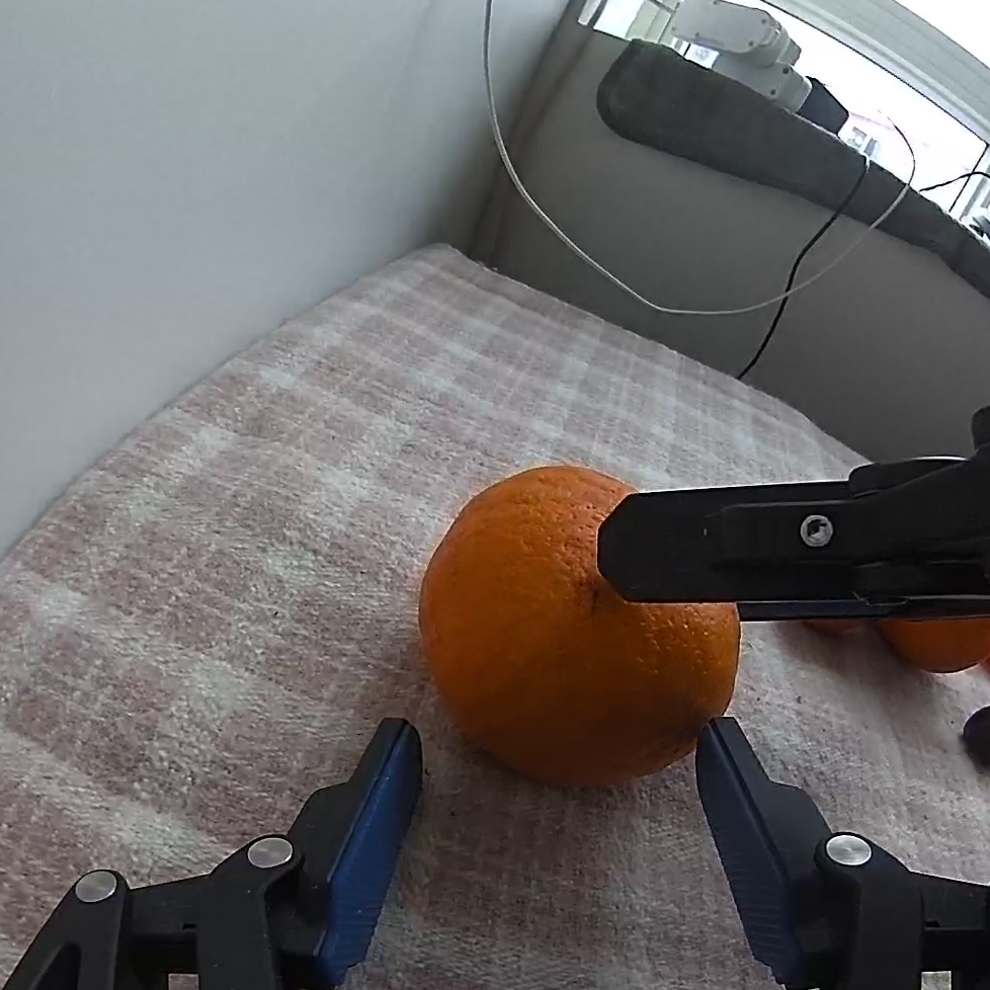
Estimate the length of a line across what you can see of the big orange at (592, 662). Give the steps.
True size ≈ 6.6 cm
Edge pixels: (462, 510), (675, 759)
Size in pixels = √((675 − 462)² + (759 − 510)²) = 328 px
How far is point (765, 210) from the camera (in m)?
0.411
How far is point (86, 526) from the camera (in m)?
0.131
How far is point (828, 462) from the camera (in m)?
0.346
